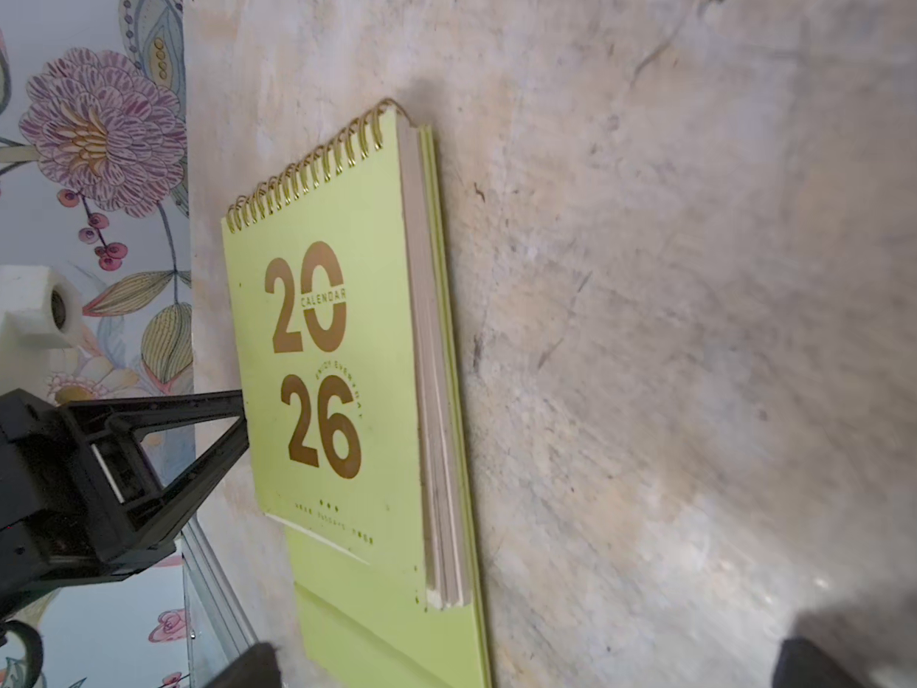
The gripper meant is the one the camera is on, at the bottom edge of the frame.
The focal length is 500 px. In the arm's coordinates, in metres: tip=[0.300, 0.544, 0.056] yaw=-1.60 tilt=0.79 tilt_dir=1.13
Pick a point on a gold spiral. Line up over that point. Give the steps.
Gold spiral: at (334, 156)
Where the gripper would land: (626, 601)
Offset right in the image: about -0.098 m
Offset up in the image: about 0.108 m
Image right, in the arm's axes = (cos(yaw), sin(yaw)) = (cos(-1.60), sin(-1.60)) = (-0.029, -1.000)
Image up, in the arm's axes = (-sin(yaw), cos(yaw)) = (1.000, -0.029)
Move = offset right * image right + offset up * image up = -0.098 * (-0.029, -1.000) + 0.108 * (1.000, -0.029) = (0.111, 0.095) m
Target = tip + move = (0.300, 0.544) + (0.111, 0.095) = (0.411, 0.639) m
Distance to move = sqrt(0.111^2 + 0.095^2) = 0.146 m
Lined up to begin with (within 0.02 m)? 0.146 >= 0.02, so no
